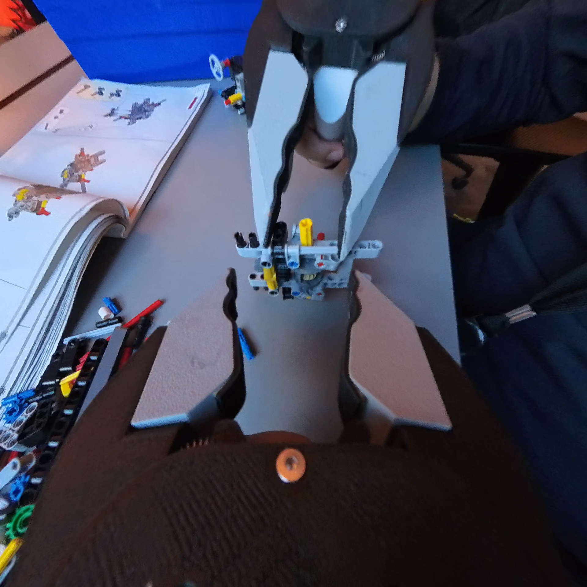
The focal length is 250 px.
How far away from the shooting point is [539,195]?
7.91 inches

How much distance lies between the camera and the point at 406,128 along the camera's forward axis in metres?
0.126

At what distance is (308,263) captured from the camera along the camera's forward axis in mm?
151

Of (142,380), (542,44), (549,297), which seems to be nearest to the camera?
(142,380)

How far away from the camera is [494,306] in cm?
19.6

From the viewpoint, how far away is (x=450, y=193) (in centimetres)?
120.9

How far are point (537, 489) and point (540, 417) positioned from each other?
0.060m

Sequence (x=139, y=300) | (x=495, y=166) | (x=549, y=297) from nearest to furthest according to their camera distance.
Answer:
(x=549, y=297) < (x=139, y=300) < (x=495, y=166)

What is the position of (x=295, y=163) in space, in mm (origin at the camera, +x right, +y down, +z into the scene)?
(2, -144, 272)

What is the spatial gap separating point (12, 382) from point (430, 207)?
0.353 meters

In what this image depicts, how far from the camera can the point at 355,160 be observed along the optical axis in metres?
0.129

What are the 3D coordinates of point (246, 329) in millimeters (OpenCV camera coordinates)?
(-34, 27, 182)

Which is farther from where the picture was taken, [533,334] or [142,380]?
[533,334]

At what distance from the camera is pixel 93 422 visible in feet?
0.199

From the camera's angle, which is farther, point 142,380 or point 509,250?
point 509,250

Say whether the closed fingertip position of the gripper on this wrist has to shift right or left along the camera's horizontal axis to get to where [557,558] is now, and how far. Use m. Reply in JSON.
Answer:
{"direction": "right", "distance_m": 0.045}

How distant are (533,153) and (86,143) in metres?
0.555

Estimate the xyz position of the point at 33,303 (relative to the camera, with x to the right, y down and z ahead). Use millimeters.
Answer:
(-185, 7, 175)

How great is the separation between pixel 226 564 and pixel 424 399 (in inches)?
2.18

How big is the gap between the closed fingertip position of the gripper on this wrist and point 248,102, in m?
0.093

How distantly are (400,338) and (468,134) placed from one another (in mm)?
312

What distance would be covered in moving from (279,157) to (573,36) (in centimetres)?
30.5

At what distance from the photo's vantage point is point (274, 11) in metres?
0.130

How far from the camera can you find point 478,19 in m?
0.696

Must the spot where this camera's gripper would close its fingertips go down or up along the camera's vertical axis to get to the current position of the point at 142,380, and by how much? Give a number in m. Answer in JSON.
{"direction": "down", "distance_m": 0.040}

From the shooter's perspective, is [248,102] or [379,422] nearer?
[379,422]

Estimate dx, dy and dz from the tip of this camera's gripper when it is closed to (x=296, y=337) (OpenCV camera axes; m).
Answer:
(0.003, 0.047, 0.026)
